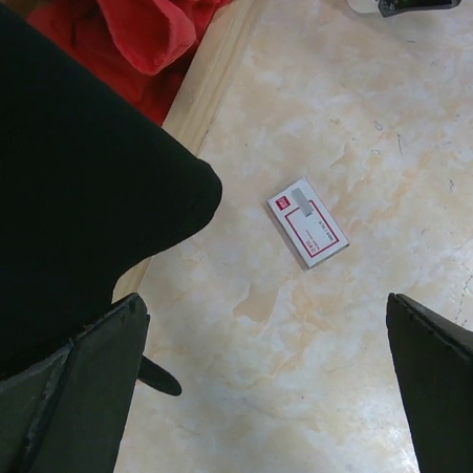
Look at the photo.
| can see the small flat box | yes |
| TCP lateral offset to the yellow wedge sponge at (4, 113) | not found |
